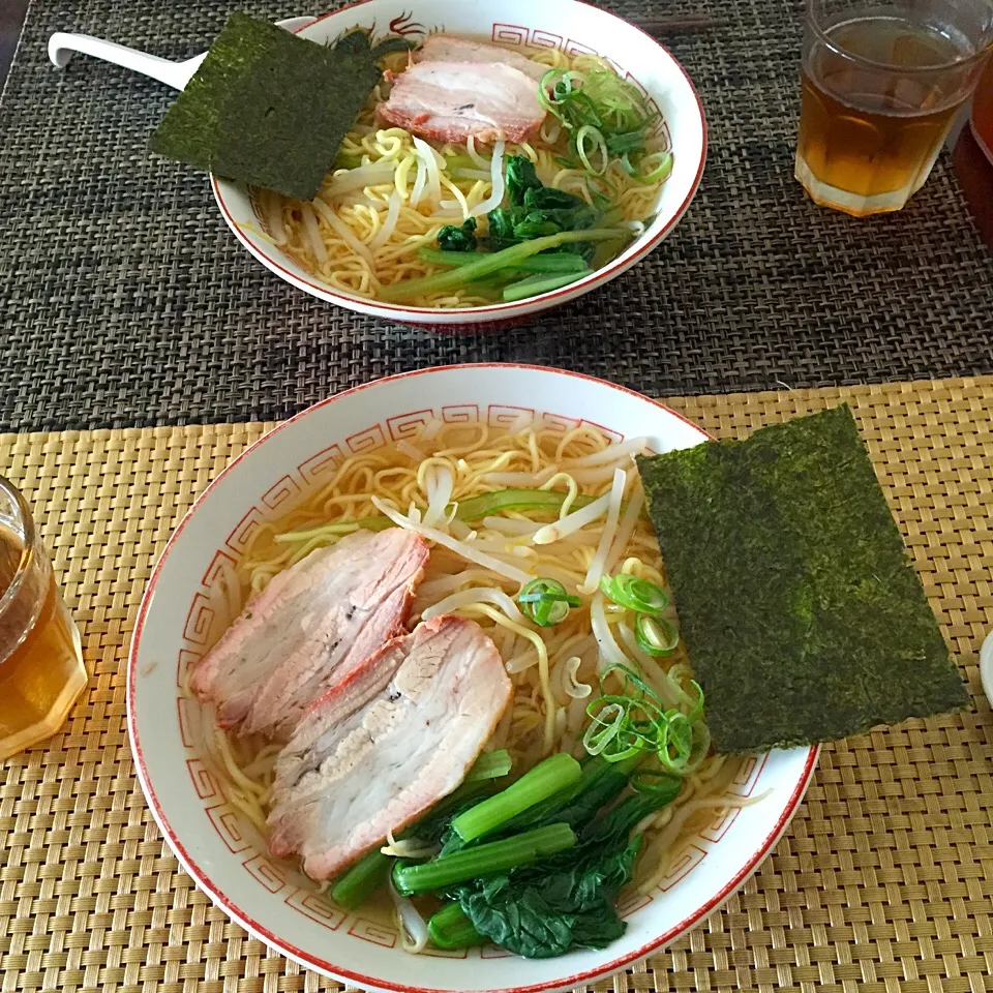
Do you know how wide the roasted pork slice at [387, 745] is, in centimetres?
4.6 cm.
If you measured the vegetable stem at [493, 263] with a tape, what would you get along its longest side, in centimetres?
9.8 cm.
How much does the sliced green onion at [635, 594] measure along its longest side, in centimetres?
2.2 cm.
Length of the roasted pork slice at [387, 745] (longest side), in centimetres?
8.9 cm.
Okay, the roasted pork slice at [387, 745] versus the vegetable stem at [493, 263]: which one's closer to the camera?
The roasted pork slice.
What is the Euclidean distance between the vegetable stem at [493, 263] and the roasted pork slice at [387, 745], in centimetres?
20.2 cm.
